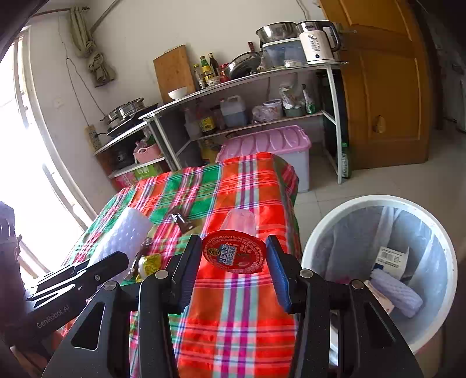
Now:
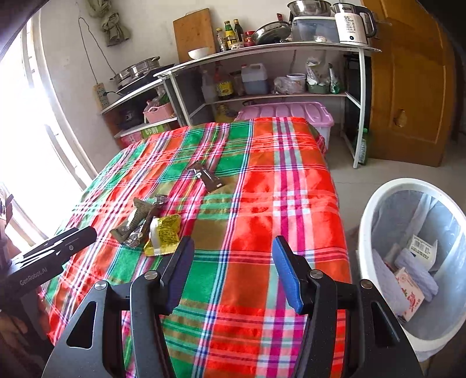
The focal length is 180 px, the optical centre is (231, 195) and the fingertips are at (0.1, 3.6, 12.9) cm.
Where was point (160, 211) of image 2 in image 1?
[147, 251]
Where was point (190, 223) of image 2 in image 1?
[168, 260]
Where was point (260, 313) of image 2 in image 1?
[215, 324]
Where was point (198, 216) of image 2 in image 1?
[174, 254]
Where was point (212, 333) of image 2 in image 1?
[182, 338]
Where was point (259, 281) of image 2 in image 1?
[215, 301]
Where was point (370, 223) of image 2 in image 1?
[314, 250]
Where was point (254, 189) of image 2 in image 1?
[217, 229]
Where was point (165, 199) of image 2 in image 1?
[151, 240]
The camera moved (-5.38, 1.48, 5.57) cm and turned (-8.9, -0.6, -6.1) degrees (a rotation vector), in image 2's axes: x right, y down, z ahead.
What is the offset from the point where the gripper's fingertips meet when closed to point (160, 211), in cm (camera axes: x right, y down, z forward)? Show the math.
In image 1: (147, 251)
Lens distortion: too large to triangulate
Estimated depth ≈ 24.5 cm
Right of the camera ≈ -10.3 cm
Down from the camera ≈ 2.3 cm
From the fingertips = (right, down, depth) − fingertips = (-10.3, 2.3, 24.5) − (0.1, 3.6, 12.9) = (-10.4, -1.3, 11.6) cm
Between the fingers? no
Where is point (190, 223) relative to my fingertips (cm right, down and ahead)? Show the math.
In image 1: (168, 260)
Lens distortion: too large to triangulate
Estimated depth ≈ 21.8 cm
Right of the camera ≈ -5.2 cm
Down from the camera ≈ 3.5 cm
From the fingertips = (right, down, depth) − fingertips = (-5.2, 3.5, 21.8) − (0.1, 3.6, 12.9) = (-5.3, -0.1, 8.9) cm
Between the fingers? no
